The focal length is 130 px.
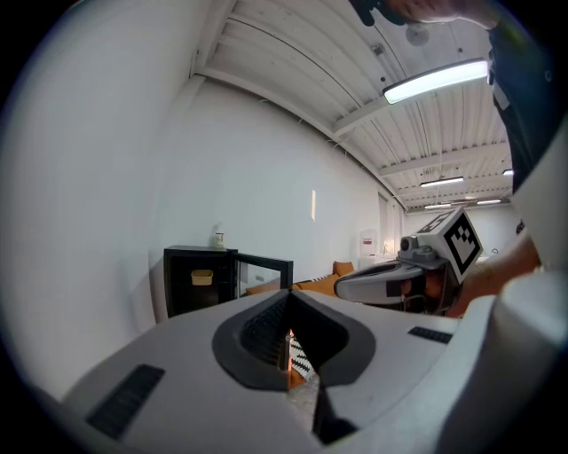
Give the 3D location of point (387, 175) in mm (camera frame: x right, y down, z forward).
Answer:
(2462, -1233, 2713)

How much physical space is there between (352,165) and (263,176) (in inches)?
79.94

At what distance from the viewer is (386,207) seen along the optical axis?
12.097ft

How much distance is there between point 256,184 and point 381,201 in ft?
12.173

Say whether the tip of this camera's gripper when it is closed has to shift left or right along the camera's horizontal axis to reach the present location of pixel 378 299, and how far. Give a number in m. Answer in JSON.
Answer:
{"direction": "right", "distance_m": 0.095}

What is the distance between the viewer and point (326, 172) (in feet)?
5.992

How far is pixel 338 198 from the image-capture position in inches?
76.99

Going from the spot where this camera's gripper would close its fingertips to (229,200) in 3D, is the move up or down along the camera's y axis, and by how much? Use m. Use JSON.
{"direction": "up", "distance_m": 0.258}

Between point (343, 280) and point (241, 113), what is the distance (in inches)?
65.92

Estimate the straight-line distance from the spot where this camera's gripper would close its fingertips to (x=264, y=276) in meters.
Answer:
0.504

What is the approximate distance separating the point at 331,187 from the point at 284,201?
2.949 ft

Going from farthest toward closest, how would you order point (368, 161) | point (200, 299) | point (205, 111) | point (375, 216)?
point (375, 216), point (368, 161), point (205, 111), point (200, 299)

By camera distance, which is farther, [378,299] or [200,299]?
[200,299]

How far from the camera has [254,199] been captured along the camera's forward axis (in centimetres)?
118.1

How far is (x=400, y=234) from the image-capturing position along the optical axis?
4.512 m

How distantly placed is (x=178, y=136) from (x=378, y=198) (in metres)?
4.068

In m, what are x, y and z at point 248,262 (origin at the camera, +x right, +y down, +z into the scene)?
(-0.181, 0.181, 0.616)

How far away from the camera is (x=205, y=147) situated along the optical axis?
0.939m

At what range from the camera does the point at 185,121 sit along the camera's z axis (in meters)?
0.823

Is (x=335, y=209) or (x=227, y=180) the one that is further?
(x=335, y=209)

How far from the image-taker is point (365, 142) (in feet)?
6.699

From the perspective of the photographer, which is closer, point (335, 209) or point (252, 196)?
point (252, 196)

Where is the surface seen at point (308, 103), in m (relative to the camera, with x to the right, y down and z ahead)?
(0.290, -1.643, 1.414)

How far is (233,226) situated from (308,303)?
108.4 cm

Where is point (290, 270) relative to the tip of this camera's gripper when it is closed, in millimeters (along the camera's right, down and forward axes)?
(7, 118, 376)

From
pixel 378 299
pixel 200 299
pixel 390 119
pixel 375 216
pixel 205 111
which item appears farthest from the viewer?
pixel 375 216

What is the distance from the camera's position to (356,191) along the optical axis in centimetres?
233.0
